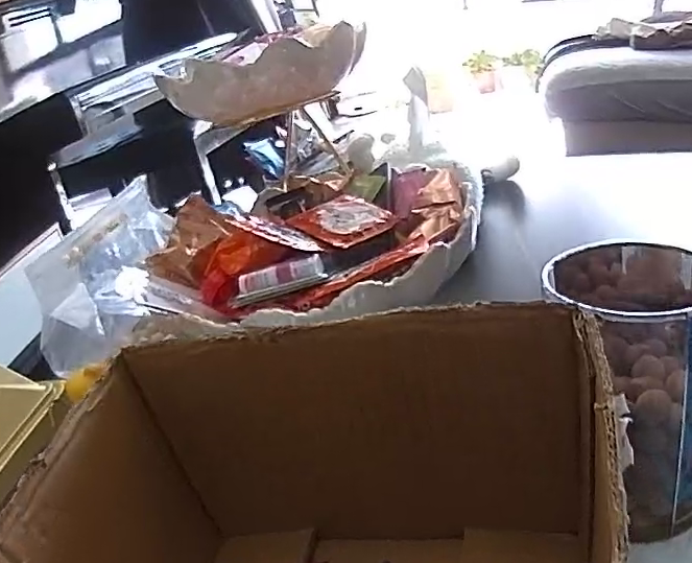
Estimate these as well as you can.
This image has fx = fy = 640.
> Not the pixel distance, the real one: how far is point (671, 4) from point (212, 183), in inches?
105.9 in
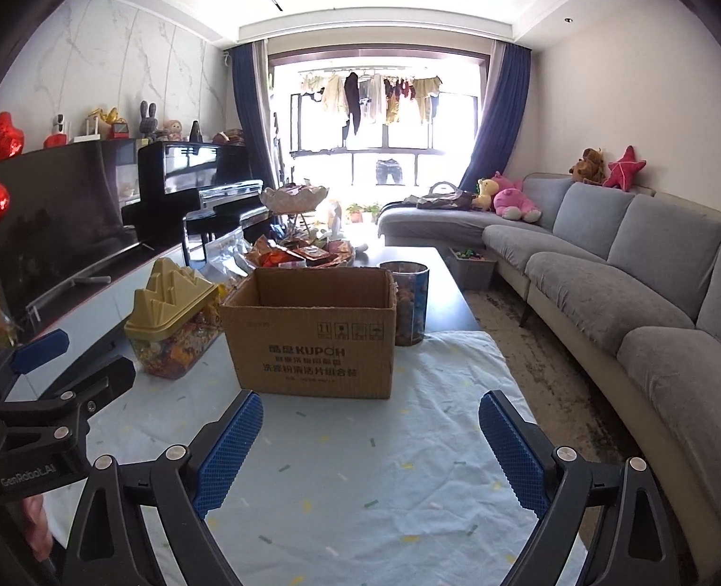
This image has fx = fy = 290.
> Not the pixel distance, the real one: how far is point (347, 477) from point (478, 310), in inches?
55.5 in
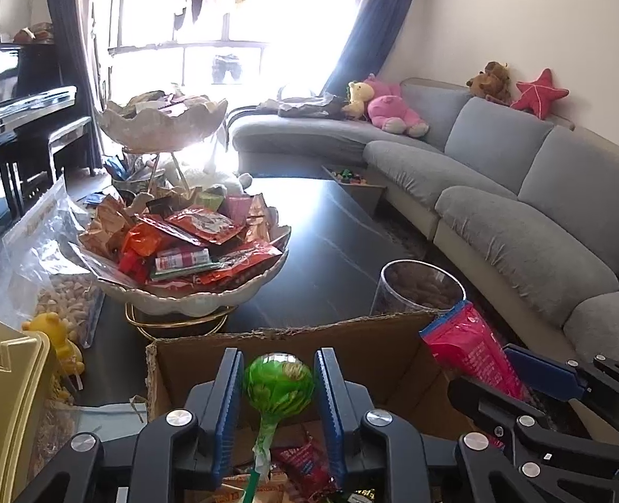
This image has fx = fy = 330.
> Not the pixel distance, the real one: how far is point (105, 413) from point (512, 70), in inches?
95.9 in
